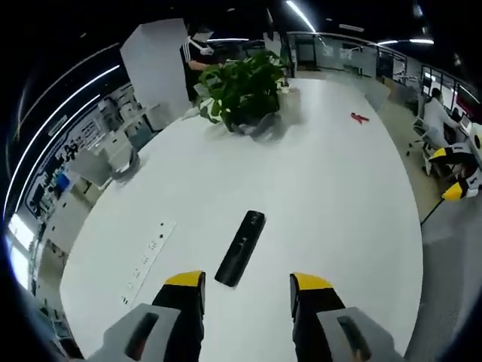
### In a Cartesian frame with y pointing up over the image, would subtracting the y of the plant from the y of the slim black remote control give a positive or negative number?
negative

### A laser rangefinder at the camera fires one pulse that strikes both the slim black remote control and the plant. Does the reflection off the slim black remote control come back later?
no

